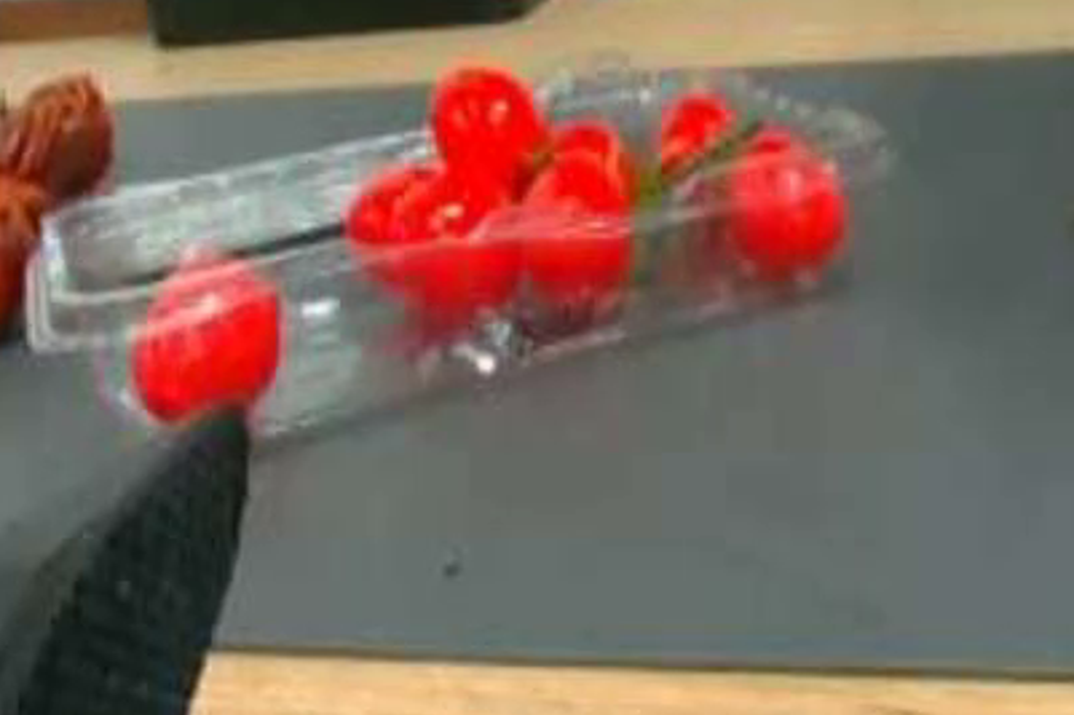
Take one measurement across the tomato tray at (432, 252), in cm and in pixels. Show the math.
True size ≈ 20.5 cm
Edge pixels: (39, 351), (884, 140)
Size in the image = √((884 − 39)² + (351 − 140)²) = 871 px
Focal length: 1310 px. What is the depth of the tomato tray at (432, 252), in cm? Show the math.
Distance = focal length × true size ÷ size in the image = 1310 × 20.5 ÷ 871 = 30.8 cm
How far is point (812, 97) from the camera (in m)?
0.54
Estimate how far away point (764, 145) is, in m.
0.34
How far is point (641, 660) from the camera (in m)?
0.21
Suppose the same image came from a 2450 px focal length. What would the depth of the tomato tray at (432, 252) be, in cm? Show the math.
Distance = focal length × true size ÷ size in the image = 2450 × 20.5 ÷ 871 = 57.7 cm
